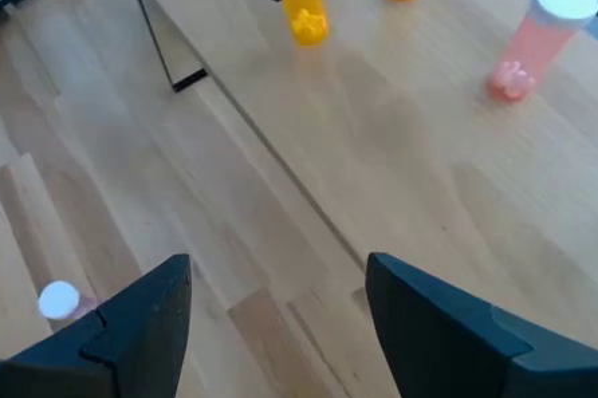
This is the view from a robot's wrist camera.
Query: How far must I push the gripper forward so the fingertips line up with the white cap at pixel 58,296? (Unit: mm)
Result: 171
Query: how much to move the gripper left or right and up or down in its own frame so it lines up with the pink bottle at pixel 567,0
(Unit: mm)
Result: 131 to the right, 70 up
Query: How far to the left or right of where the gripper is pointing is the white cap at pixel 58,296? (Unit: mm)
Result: 145 to the left
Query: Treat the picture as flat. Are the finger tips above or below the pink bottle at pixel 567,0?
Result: below
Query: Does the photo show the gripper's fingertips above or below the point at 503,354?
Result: above
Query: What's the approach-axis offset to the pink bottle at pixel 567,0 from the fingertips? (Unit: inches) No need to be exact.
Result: 4
